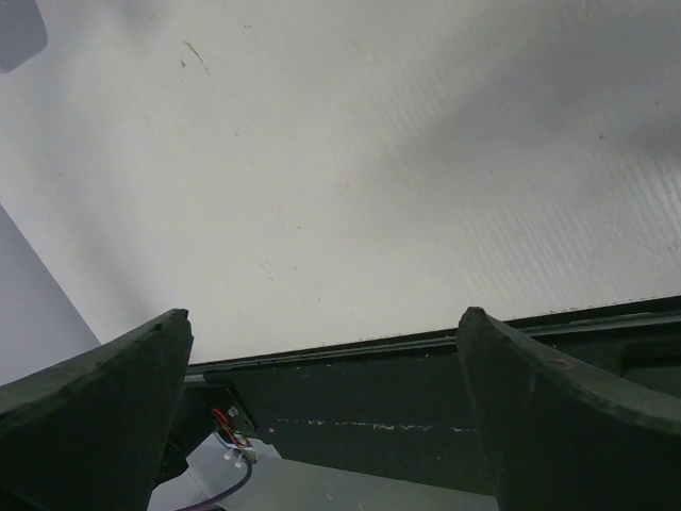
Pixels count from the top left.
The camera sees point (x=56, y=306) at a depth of seventy-nine centimetres.
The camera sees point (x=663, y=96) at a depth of seventeen centimetres.
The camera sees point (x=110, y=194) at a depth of forty-seven centimetres.
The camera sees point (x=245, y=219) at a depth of thirty-six centimetres.
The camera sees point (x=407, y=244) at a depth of twenty-seven centimetres.
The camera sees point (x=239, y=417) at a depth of fifty-five centimetres.
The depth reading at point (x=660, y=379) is twenty-two centimetres.
